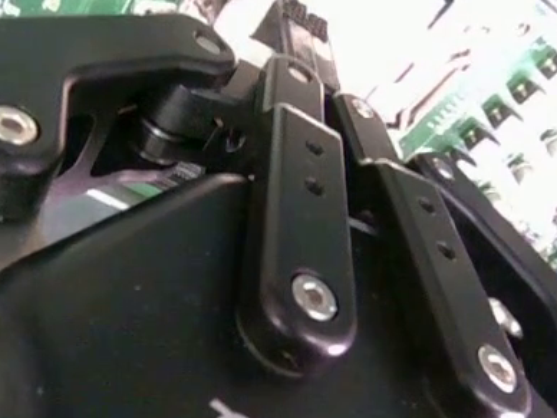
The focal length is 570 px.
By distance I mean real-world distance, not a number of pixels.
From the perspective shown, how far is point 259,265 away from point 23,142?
32mm

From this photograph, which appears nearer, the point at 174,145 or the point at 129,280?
the point at 129,280

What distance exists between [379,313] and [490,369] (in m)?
0.015

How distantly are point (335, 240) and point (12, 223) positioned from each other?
0.137ft

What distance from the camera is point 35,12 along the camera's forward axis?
0.164 m

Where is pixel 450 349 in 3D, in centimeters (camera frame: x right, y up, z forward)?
(2.0, -1.7, 6.9)

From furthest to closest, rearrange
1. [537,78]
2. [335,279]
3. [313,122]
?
[537,78] > [313,122] > [335,279]

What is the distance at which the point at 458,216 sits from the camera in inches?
4.25

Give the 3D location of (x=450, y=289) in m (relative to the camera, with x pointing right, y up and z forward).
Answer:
(0.023, -0.011, 0.078)

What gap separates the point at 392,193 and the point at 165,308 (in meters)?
0.047

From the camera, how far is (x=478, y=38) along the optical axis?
0.174 metres

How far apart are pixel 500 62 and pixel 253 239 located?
5.53 inches

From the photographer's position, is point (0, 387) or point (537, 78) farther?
point (537, 78)

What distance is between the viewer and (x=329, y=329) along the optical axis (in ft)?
0.204

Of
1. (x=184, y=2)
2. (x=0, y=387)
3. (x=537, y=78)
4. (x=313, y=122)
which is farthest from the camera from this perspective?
(x=537, y=78)

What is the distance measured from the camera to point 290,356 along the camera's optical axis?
61 mm

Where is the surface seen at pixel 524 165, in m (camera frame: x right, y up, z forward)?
(0.087, 0.015, 0.212)

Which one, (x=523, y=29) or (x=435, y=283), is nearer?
(x=435, y=283)

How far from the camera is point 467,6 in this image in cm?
16.7

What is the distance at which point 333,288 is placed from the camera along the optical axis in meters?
0.068

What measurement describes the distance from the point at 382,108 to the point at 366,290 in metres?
0.116

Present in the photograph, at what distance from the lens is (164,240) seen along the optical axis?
6.8 centimetres

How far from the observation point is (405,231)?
8.6cm
